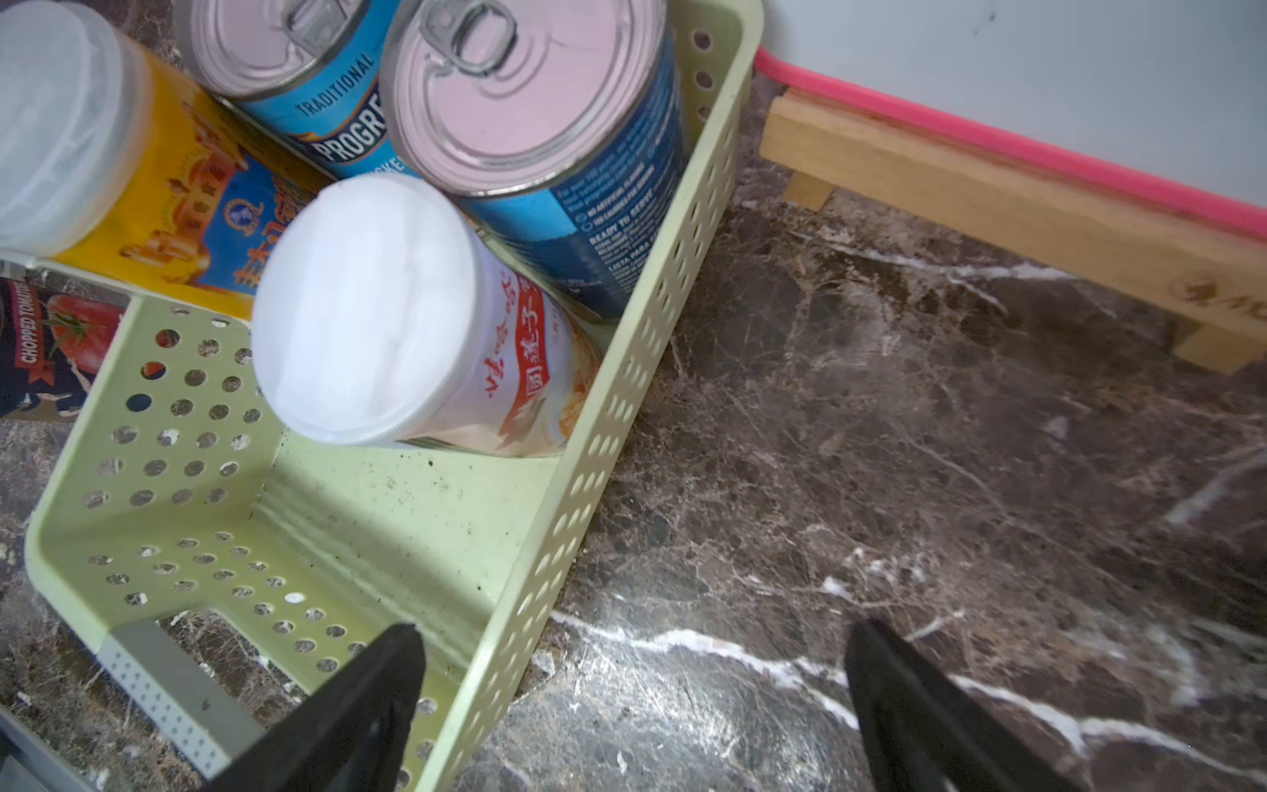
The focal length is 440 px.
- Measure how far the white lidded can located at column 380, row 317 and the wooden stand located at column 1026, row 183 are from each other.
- 18.6 cm.
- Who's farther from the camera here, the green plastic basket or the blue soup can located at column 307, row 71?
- The green plastic basket.
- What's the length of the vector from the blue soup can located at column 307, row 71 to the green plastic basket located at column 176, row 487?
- 20.6 cm.
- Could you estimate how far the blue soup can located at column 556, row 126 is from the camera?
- 11.7 cm.
